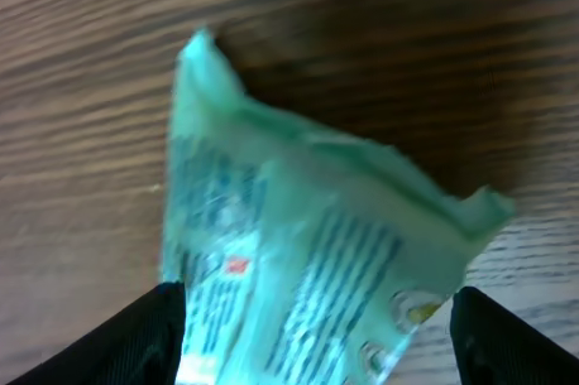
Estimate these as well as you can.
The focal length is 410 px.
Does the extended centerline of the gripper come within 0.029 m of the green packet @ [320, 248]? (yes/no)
Yes
